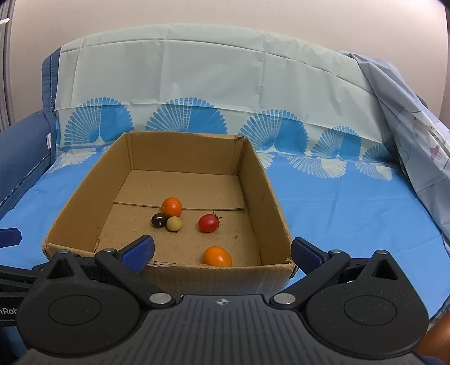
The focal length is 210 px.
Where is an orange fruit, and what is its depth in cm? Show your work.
Location: (217, 256)
Opposite edges: (203, 255), (231, 256)
Apparent size = √((231 − 203)² + (256 − 255)²) = 28 px
Actual size ≈ 3.8 cm
Depth = focal length × actual size / apparent size = 210 × 3.8 / 28 = 28.5 cm
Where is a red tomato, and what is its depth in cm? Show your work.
Location: (208, 223)
Opposite edges: (198, 225), (219, 221)
Apparent size = √((219 − 198)² + (225 − 221)²) = 21 px
Actual size ≈ 3.6 cm
Depth = focal length × actual size / apparent size = 210 × 3.6 / 21 = 36.0 cm
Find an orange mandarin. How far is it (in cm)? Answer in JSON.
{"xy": [171, 207], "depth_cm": 36.0}
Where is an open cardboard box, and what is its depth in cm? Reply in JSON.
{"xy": [84, 204], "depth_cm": 26.8}
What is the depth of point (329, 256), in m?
0.088
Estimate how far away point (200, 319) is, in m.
0.048
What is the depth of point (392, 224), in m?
0.435
